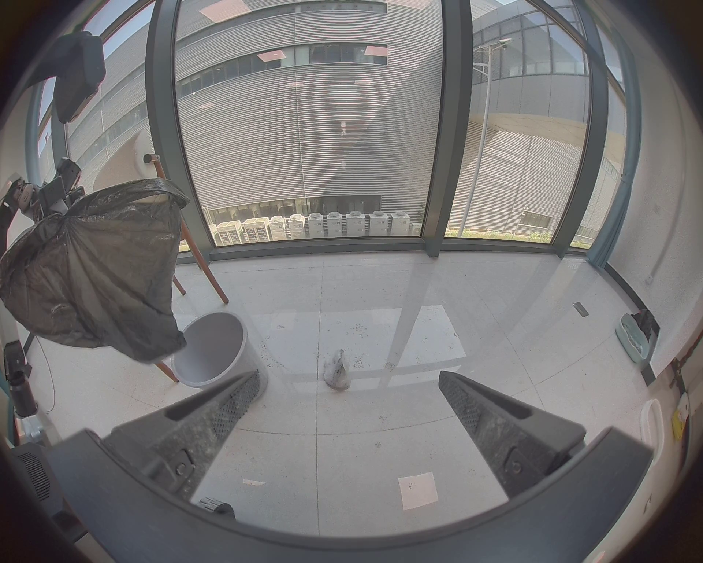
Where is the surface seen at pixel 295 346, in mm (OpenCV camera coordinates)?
(-206, 239, 675)

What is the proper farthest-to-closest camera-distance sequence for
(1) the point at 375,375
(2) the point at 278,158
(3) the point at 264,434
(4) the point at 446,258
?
(4) the point at 446,258 > (2) the point at 278,158 > (1) the point at 375,375 > (3) the point at 264,434

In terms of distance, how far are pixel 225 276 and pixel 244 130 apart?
799mm

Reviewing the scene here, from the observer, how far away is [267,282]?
95.4cm

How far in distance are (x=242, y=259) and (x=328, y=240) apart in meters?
0.571

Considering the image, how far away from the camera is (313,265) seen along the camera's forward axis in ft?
3.474

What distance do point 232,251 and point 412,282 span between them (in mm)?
1102

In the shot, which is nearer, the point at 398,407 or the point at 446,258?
the point at 398,407

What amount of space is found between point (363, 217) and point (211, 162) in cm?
92.4

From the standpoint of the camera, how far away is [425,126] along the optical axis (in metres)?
0.757

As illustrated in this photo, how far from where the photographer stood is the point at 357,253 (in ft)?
3.775

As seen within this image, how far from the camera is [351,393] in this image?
54.7 cm

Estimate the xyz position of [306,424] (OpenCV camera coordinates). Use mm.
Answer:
(-129, 416, 470)

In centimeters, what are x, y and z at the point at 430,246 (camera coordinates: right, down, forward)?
(47.9, -21.3, 107.1)

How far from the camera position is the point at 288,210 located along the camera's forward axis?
1.028 meters

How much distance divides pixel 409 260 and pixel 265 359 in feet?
2.961

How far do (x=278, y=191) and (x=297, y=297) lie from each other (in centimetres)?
59.3

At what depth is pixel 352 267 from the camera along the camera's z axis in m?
1.046

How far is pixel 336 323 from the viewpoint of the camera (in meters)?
0.763

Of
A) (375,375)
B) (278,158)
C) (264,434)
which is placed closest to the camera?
(264,434)

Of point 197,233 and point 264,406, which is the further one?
point 197,233

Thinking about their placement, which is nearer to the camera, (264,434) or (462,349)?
(264,434)

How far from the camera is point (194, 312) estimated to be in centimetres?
77.8
